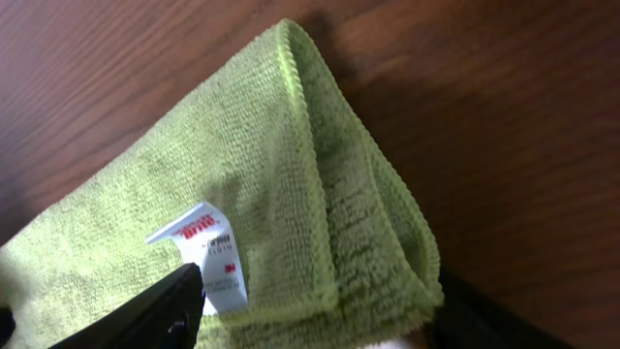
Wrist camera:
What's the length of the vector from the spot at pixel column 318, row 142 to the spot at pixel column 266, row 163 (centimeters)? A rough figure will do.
2 cm

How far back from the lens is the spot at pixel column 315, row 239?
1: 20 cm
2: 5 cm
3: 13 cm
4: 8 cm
4

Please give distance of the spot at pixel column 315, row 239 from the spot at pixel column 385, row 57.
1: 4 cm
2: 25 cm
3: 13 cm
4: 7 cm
4

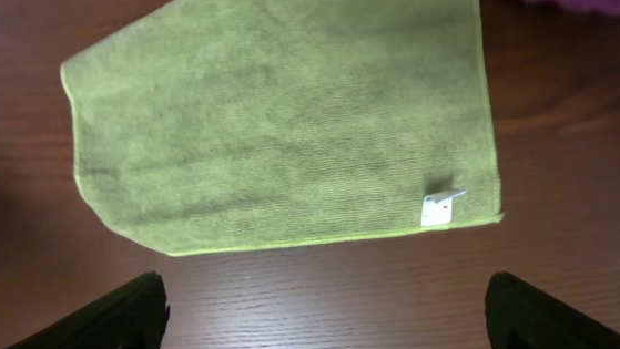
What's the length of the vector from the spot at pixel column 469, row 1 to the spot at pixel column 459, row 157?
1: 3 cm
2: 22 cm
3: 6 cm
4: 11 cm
4

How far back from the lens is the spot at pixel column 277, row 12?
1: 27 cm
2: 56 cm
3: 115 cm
1

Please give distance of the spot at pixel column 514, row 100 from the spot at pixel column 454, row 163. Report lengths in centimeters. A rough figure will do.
6 cm

